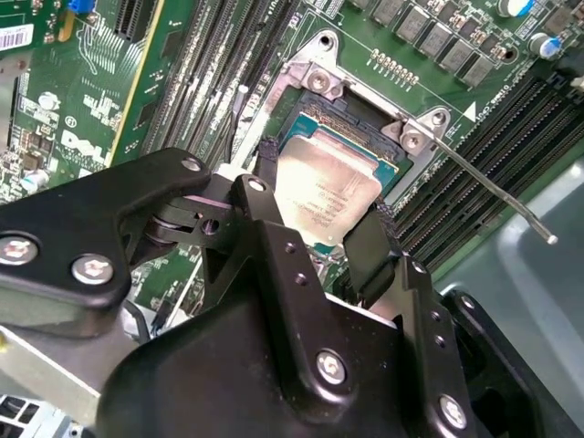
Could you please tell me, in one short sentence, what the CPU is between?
The CPU is between the fingers of the black gripper.
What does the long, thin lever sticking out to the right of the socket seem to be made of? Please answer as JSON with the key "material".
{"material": "metal"}
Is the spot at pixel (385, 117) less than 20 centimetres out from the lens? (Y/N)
Y
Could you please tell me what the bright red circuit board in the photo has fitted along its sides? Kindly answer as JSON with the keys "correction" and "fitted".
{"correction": "The circuit board is green, not bright red.", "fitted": "rows of long, narrow slots"}
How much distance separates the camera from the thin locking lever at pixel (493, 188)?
Approximately 11 centimetres.
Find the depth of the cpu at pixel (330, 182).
Approximately 14 centimetres.
